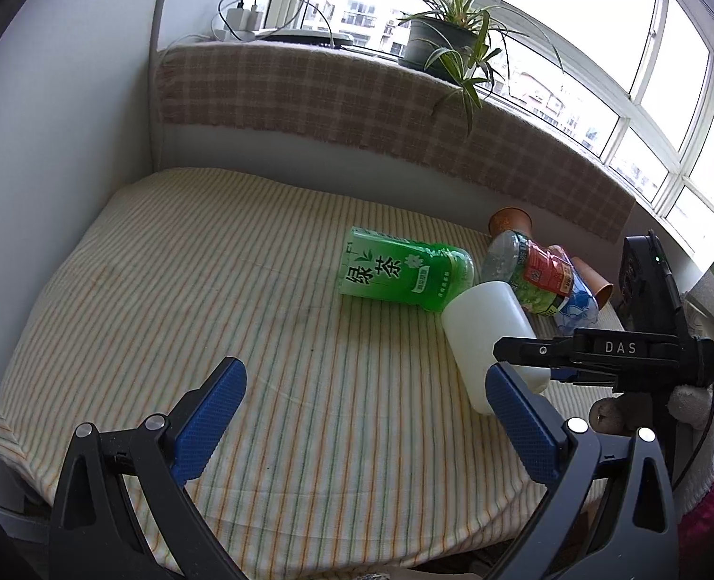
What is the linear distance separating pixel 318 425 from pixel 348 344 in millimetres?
74

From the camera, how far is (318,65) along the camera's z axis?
29.7 centimetres

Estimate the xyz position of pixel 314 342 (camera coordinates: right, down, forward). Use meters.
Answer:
(-0.034, 0.042, 0.231)

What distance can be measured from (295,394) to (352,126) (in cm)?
34.6

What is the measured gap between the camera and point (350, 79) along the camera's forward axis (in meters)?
0.312

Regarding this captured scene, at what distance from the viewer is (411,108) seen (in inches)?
13.31

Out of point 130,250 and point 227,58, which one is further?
point 227,58

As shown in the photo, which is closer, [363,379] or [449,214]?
[363,379]

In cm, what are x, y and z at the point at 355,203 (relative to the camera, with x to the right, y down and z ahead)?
(-0.2, -11.9, 38.8)

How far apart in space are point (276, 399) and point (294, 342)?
51 mm

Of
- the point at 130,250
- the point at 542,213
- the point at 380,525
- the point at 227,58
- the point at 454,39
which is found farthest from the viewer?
the point at 542,213

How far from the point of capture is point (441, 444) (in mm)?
194

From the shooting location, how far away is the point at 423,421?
0.671ft

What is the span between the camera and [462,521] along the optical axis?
151 millimetres

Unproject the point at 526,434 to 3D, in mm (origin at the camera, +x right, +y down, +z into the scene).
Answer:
(52, 45, 70)

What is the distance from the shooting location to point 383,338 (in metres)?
0.250

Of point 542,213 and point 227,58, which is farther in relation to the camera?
point 542,213

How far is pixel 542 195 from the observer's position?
416 millimetres

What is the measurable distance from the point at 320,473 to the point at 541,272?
281 millimetres

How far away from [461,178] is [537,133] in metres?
0.151

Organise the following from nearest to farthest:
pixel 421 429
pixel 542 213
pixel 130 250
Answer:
pixel 421 429
pixel 130 250
pixel 542 213

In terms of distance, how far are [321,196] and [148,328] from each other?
27.5 cm

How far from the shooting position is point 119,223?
25.3 centimetres
